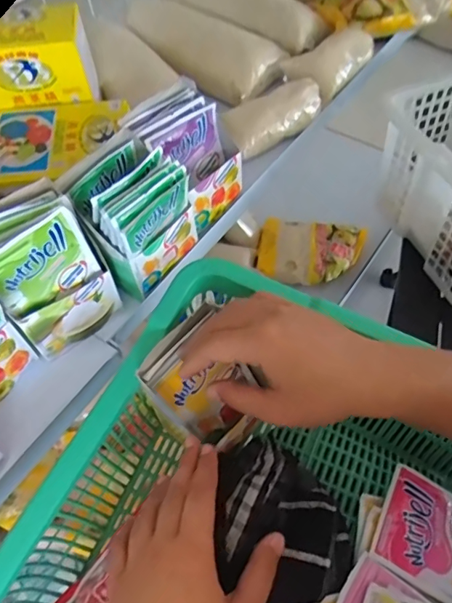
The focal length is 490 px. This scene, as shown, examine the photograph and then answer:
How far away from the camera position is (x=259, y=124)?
54.4 centimetres

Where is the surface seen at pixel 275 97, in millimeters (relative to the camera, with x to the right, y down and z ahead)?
(56, -231, 558)

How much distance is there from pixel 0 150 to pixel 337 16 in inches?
18.95

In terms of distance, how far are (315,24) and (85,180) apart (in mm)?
430

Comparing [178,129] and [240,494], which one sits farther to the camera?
[178,129]

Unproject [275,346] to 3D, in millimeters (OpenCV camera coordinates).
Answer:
(30, 27, 297)

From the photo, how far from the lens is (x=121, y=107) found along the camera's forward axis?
515 millimetres

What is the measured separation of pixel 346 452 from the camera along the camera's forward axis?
1.435 feet

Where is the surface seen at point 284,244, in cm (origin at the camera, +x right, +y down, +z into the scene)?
(11.5, -11.1, 96.3)

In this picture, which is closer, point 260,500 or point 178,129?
point 260,500

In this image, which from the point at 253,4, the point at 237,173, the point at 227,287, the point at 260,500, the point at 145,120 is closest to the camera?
the point at 260,500

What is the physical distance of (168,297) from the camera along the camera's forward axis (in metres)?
0.392

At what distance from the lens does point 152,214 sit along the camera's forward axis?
41.5 cm

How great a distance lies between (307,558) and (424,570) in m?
0.095

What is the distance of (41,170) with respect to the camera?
1.523 feet

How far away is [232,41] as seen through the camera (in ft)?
1.997

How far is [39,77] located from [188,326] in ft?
1.018

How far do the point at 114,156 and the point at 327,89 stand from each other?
306 millimetres

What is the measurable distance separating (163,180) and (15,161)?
0.542 ft

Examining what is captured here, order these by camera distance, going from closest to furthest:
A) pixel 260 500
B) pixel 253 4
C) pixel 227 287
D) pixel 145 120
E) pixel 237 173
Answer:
pixel 260 500, pixel 227 287, pixel 145 120, pixel 237 173, pixel 253 4

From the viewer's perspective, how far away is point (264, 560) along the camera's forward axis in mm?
314

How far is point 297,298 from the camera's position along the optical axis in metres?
0.395

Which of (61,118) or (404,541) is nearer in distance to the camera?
(404,541)
